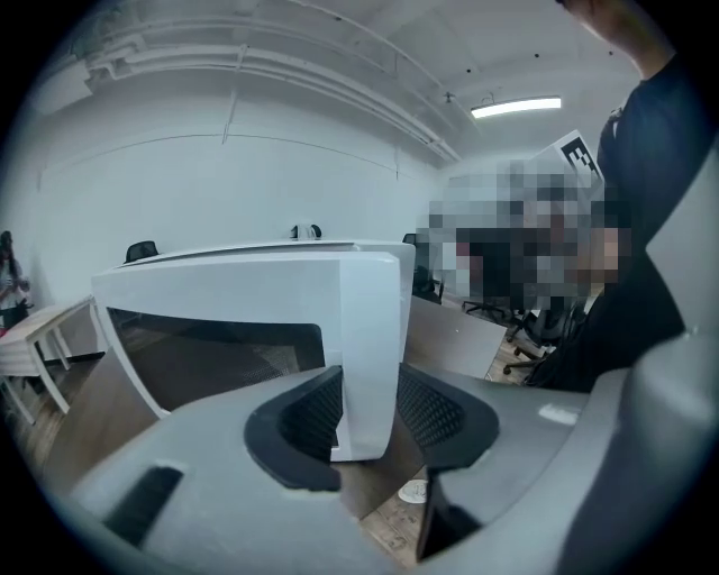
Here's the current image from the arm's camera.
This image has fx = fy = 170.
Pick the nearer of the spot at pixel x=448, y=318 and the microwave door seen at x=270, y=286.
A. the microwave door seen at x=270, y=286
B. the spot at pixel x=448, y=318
A
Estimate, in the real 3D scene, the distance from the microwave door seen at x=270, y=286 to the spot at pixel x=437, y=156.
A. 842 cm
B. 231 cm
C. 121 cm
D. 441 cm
D
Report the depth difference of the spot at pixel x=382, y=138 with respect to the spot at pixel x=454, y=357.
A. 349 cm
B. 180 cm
B
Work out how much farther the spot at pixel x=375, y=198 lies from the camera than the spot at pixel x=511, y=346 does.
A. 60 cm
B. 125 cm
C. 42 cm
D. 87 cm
D
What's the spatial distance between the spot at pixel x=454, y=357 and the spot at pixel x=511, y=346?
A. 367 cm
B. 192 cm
B
